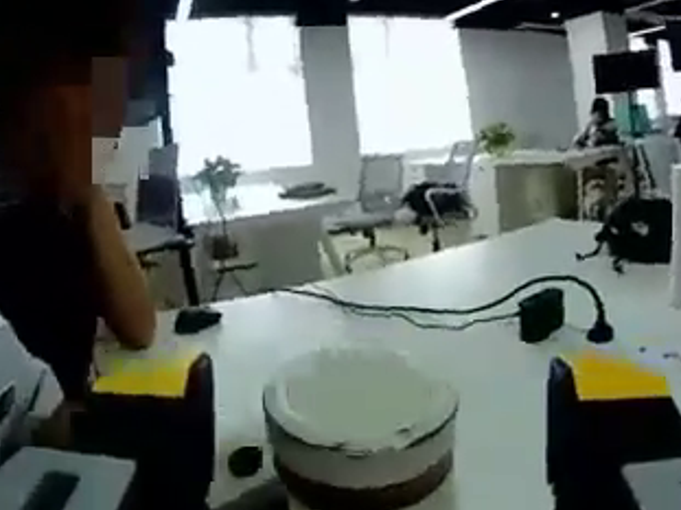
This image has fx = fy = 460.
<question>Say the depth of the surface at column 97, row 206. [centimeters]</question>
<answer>64.2 centimeters</answer>
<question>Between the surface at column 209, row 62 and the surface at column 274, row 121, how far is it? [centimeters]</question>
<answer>99.3 centimeters</answer>
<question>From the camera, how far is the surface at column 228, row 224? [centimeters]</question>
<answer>248.3 centimeters</answer>
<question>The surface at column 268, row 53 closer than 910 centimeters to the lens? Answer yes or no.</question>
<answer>Yes</answer>
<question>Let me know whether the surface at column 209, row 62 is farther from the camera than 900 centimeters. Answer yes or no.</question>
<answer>No</answer>
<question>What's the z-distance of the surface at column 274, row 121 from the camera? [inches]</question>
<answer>193.4 inches</answer>
